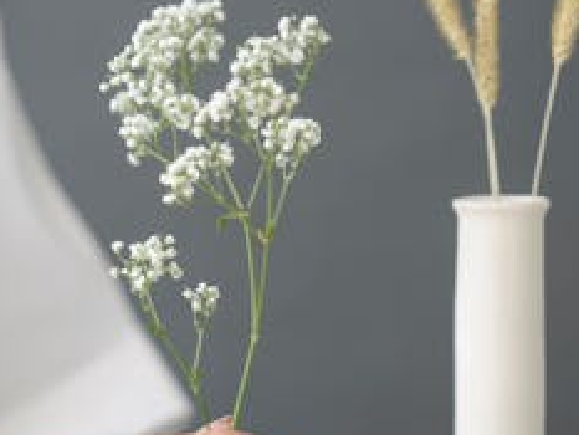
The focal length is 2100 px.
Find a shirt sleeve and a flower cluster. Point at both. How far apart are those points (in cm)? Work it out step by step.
Shirt sleeve: pixel (38, 289), depth ~ 104.5 cm
Flower cluster: pixel (209, 155), depth ~ 77.1 cm
Difference across the image ~ 10.5 cm
Depth difference = 104.5 - 77.1 = 27.4 cm
Straight-line distance = sqrt(difference across the image**2 + depth difference**2) = sqrt(10.5**2 + 27.4**2) = 29.3 cm
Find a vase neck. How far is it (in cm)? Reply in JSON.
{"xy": [500, 386], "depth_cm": 87.6}
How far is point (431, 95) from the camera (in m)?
1.311
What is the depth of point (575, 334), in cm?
132.2
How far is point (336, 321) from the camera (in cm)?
130.9
